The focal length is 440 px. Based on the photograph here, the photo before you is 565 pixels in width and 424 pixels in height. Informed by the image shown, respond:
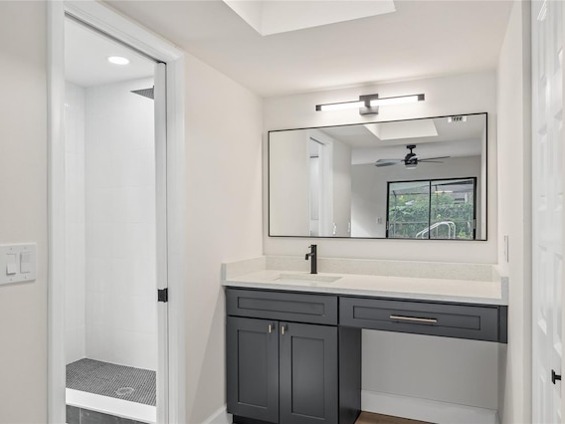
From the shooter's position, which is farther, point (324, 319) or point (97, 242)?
point (97, 242)

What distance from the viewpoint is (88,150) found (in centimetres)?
375

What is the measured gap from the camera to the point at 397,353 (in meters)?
2.95

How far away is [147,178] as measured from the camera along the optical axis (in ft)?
11.4

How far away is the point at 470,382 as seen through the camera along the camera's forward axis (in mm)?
2766

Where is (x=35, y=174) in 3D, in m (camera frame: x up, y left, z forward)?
(0.13, 0.85, 1.53)

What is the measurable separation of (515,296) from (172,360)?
1.71 meters

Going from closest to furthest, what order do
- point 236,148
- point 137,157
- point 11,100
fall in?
point 11,100
point 236,148
point 137,157

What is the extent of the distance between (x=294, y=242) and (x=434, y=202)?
1034 mm

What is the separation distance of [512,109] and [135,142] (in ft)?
9.00

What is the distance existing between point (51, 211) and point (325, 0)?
4.95 ft

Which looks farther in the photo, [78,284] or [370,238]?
[78,284]

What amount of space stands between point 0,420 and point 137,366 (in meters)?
2.23

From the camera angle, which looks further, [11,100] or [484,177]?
[484,177]

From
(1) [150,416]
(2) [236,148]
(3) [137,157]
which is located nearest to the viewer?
(1) [150,416]

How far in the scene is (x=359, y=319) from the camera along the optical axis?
2.47 meters

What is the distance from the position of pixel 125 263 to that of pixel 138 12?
2.18 m

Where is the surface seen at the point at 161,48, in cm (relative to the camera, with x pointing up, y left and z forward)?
(81, 60, 218)

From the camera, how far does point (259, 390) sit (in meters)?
2.68

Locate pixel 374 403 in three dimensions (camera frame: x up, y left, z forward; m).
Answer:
(-1.31, -0.63, 2.98)

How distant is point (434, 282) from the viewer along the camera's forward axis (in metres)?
2.72

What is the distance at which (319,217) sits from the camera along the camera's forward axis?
3199 mm

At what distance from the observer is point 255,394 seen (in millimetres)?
2693
